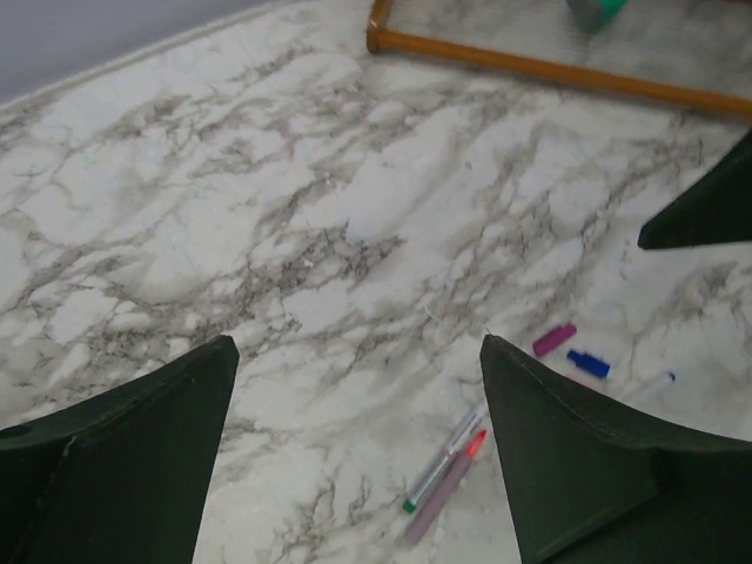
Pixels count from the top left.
How far should the end effector advance along its axis to be level with the pink highlighter at (559, 334)? Tell me briefly.
139 mm forward.
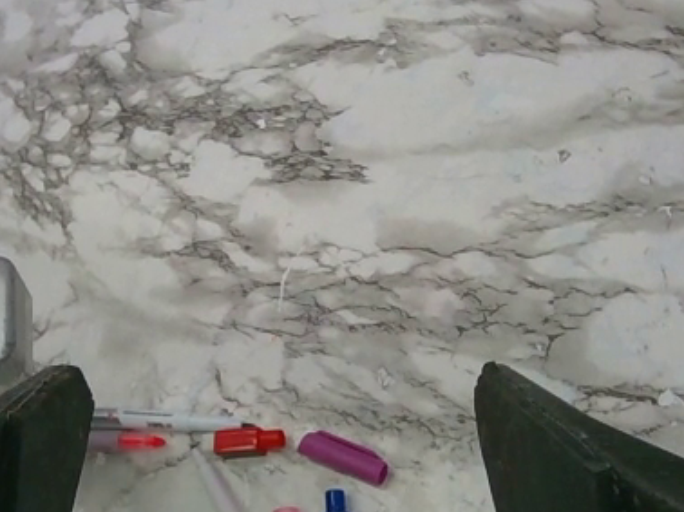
How far should the end effector advance along its axis to be level with the purple cap at (323, 447)? Tell me briefly.
75 mm forward.
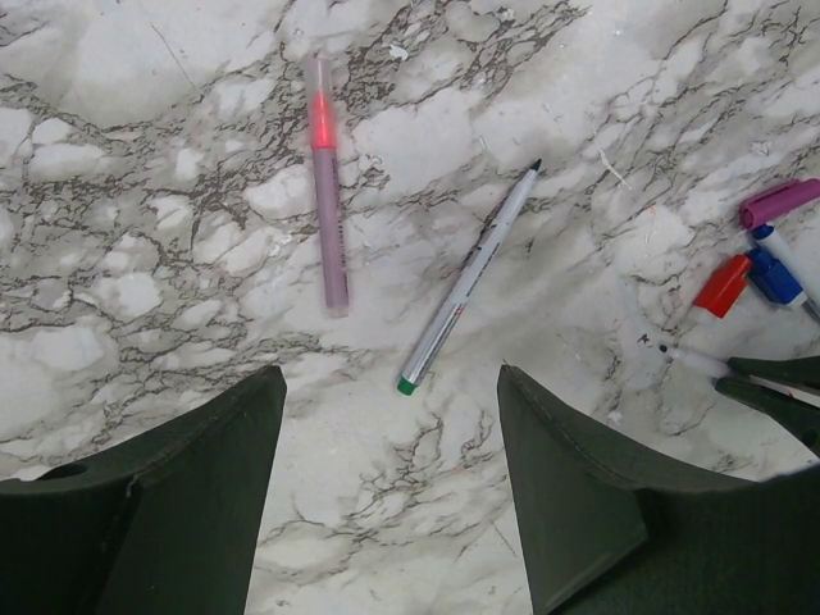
How far should the end effector advance along its axis to be level with the pen at (433, 338)? Tell me briefly.
74 mm forward.
